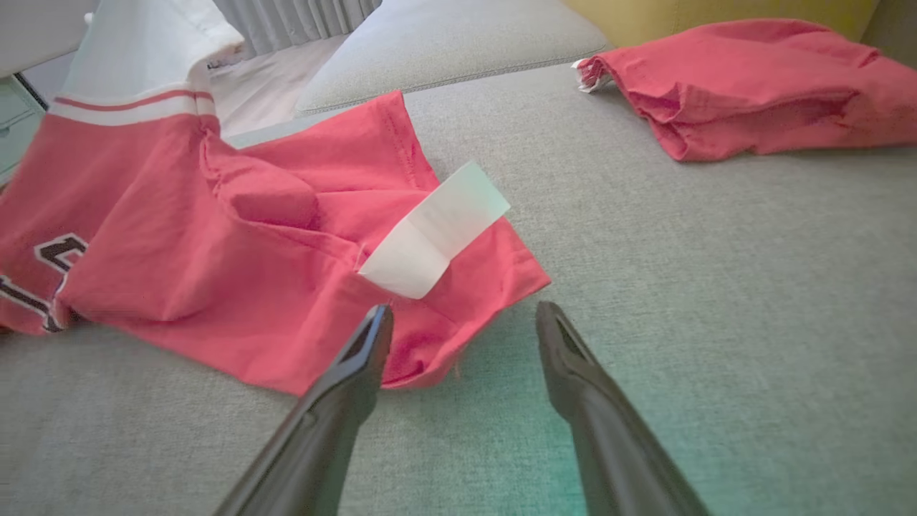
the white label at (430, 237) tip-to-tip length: 58 mm.
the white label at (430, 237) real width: 24 mm.
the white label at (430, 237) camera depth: 135 mm.
